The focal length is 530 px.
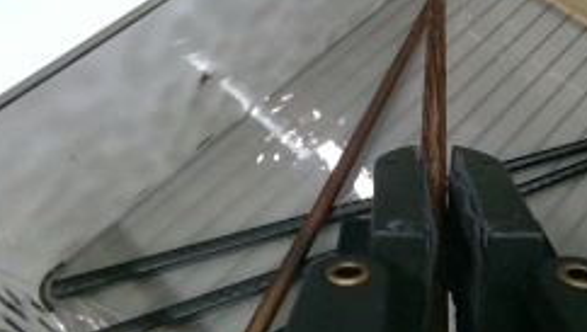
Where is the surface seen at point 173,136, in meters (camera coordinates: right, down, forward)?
(-0.044, -0.011, 0.210)

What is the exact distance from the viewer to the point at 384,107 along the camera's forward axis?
0.724ft

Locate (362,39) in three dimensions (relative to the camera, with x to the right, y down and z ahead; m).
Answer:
(0.032, -0.058, 0.239)

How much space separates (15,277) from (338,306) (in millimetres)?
168

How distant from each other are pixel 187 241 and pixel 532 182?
0.13 metres

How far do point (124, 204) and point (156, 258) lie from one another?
0.095 feet

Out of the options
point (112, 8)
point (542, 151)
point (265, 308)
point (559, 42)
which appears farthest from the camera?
point (112, 8)

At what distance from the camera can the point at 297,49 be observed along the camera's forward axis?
0.23 meters

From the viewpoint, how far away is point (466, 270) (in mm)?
78

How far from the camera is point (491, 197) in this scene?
7.9 cm

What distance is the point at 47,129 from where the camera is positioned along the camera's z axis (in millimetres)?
171

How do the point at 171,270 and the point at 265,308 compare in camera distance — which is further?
the point at 171,270

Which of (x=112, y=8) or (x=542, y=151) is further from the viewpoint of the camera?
(x=112, y=8)

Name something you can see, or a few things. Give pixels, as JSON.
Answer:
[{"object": "brown chopstick", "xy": [432, 42]}]

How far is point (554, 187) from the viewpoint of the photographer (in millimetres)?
191

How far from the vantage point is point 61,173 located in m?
0.18

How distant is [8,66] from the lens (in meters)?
0.26

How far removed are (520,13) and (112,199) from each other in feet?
0.63
